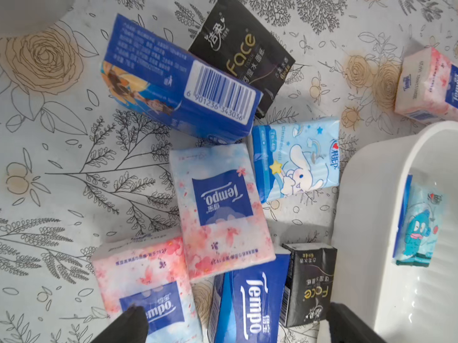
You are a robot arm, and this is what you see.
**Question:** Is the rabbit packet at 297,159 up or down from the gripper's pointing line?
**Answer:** up

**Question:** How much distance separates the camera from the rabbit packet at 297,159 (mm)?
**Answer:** 154 millimeters

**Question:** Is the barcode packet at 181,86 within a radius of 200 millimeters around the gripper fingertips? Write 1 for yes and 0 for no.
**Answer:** 1

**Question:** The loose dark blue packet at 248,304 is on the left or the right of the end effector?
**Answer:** right

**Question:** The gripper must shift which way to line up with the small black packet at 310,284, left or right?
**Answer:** right

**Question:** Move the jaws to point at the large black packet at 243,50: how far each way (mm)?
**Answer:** 7 millimeters to the right, then 102 millimeters up

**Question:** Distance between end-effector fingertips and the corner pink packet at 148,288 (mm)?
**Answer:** 60 millimeters

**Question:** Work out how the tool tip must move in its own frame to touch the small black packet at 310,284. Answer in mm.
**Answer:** 64 millimeters to the right, then 55 millimeters down, then 63 millimeters forward

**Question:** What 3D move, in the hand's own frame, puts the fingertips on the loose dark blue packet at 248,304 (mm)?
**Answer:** 12 millimeters to the right, then 48 millimeters down, then 41 millimeters forward

